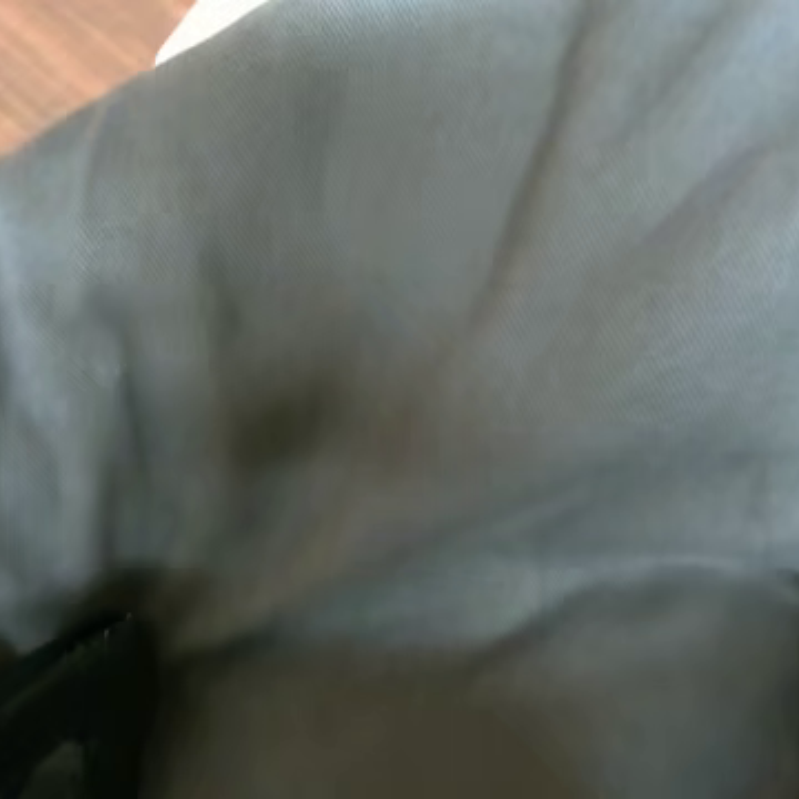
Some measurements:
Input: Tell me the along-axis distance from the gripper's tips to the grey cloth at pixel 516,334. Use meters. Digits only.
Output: 0.019
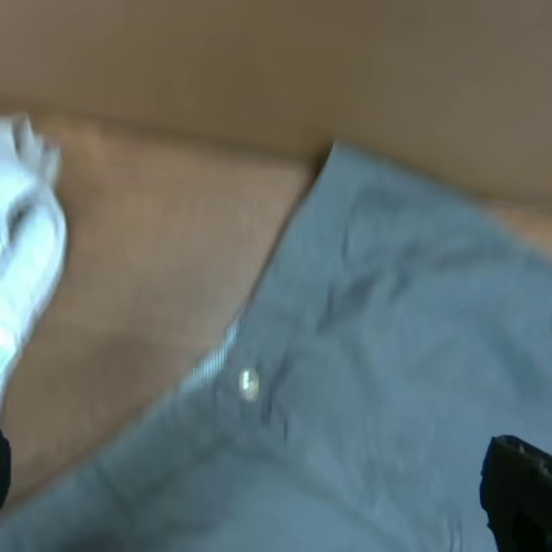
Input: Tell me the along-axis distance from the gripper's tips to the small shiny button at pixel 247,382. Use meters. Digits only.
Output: 0.228
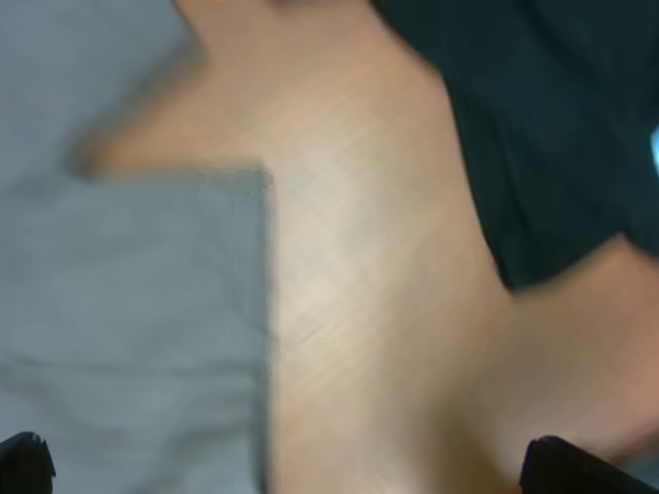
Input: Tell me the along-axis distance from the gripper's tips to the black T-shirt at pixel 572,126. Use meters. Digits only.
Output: 0.293
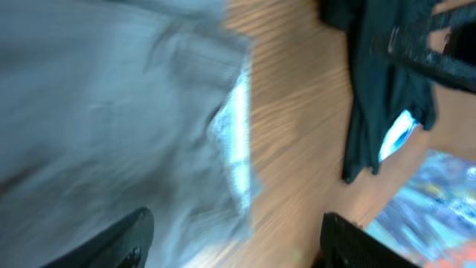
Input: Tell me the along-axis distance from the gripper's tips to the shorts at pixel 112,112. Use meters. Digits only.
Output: 0.126
